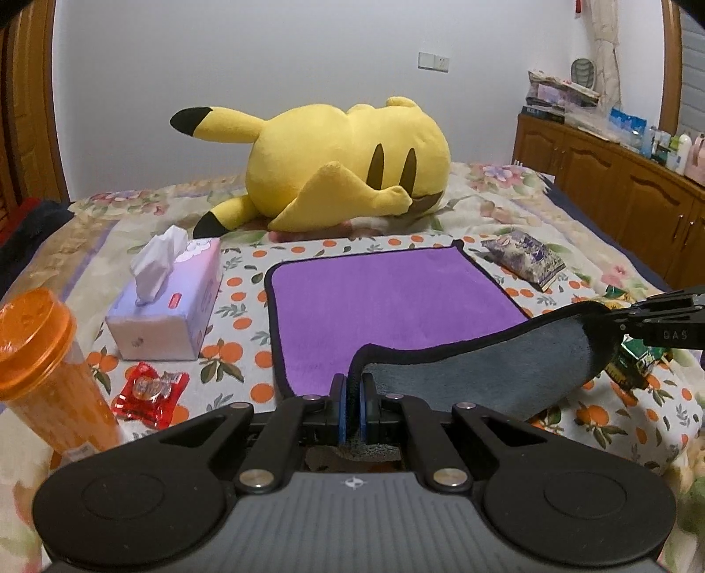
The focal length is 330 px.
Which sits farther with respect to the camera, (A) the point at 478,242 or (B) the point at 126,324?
(A) the point at 478,242

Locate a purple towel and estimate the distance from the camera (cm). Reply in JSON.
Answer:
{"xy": [388, 300], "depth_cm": 37.7}

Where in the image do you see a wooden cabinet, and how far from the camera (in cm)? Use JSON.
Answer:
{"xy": [617, 194], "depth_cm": 103.7}

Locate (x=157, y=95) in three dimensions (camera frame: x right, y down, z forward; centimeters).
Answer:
(-93.5, -99.1, 110.0)

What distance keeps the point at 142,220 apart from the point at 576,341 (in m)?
0.775

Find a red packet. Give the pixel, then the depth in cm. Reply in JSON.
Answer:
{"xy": [150, 392], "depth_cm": 23.4}

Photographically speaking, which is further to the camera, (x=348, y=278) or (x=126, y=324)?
(x=348, y=278)

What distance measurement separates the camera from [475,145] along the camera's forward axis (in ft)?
5.404

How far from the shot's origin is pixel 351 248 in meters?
0.487

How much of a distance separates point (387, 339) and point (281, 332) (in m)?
0.107

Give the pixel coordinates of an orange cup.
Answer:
(44, 370)

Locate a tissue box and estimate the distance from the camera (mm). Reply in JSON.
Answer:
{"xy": [168, 304], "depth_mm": 263}

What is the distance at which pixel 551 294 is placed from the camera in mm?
417

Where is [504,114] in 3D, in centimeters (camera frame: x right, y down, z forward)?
(87.1, -112.2, 154.3)

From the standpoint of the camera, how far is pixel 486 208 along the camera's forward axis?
2.366ft

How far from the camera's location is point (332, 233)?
55.4cm

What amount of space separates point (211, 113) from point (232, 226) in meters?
0.216

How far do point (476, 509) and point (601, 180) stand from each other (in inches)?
65.13

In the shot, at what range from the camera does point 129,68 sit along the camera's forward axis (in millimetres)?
954

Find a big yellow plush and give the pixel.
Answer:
[344, 163]

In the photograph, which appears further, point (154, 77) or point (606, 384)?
point (154, 77)

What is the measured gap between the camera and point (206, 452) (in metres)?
0.066

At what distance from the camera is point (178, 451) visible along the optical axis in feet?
0.210
